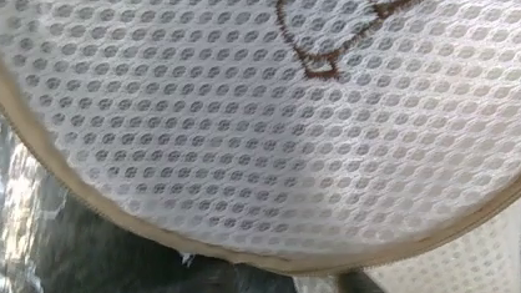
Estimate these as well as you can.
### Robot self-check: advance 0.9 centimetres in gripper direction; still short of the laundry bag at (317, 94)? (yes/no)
yes

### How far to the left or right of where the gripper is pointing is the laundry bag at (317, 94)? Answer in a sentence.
In the left-right direction, the laundry bag at (317, 94) is displaced from the claw by 0.7 centimetres to the right.

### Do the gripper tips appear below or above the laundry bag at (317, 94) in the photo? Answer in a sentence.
The gripper tips appear below the laundry bag at (317, 94) in the photo.

